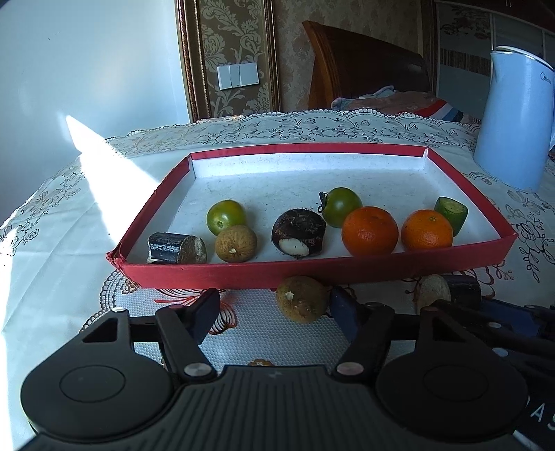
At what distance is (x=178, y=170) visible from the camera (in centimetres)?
27.2

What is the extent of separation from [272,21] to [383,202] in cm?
96.1

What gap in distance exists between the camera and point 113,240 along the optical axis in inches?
8.88

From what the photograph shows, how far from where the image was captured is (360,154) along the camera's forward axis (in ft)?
0.972

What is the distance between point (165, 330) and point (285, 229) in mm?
122

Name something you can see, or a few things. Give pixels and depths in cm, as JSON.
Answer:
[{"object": "brown fruit", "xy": [236, 244], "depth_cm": 17.8}, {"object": "dark peeled fruit", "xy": [298, 233], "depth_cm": 18.1}, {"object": "red-rimmed tray", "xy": [312, 274], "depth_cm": 15.4}, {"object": "green stub", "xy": [451, 211], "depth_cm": 18.1}]

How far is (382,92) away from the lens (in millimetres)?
1276

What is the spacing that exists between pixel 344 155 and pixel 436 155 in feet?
0.396

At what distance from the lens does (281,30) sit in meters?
0.873

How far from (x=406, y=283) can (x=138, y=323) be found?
16.6cm

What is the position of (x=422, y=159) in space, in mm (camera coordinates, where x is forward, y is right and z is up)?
(293, 195, 94)

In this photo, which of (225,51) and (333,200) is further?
(225,51)

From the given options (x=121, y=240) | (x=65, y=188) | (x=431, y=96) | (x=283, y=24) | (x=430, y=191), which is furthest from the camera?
(x=431, y=96)

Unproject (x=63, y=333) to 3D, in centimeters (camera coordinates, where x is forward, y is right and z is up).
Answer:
(13.7, -16.0, -7.8)

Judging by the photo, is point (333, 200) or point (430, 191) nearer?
point (333, 200)

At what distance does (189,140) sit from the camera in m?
0.464

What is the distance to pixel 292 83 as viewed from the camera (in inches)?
41.15

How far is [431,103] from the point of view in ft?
4.264
